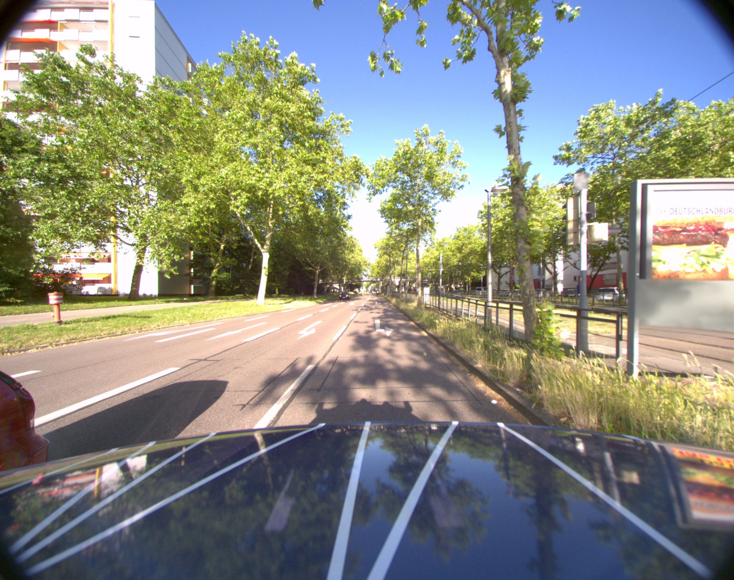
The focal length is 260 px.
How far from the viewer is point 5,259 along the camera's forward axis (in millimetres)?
13285

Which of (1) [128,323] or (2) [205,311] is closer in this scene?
(1) [128,323]

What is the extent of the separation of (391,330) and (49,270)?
22.8 m

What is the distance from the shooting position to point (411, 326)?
37.4ft

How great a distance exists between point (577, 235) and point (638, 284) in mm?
2997

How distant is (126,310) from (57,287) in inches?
227

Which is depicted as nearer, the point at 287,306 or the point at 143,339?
the point at 143,339

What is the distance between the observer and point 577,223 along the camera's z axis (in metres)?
5.65

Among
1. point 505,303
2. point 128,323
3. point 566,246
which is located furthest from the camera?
point 505,303

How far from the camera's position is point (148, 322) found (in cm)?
1195

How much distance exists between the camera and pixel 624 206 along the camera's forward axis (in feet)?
58.0

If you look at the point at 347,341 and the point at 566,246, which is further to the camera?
the point at 347,341

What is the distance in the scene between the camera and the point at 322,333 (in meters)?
10.5

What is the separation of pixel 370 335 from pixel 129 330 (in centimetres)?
1003

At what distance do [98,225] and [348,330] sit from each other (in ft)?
65.1

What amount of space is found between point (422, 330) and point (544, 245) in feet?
19.0

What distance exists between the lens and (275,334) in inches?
420

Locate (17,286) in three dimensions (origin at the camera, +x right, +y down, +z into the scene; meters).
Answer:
(-19.36, -0.34, 14.21)

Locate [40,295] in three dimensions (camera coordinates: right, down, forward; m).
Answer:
(-19.42, 0.17, 15.24)

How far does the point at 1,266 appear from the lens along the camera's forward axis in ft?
43.4

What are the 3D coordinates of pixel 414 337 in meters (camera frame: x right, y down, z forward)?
(1.60, 1.53, 8.88)

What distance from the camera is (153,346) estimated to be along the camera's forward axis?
8.55 meters

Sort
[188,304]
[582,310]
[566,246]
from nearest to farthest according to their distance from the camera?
1. [582,310]
2. [566,246]
3. [188,304]
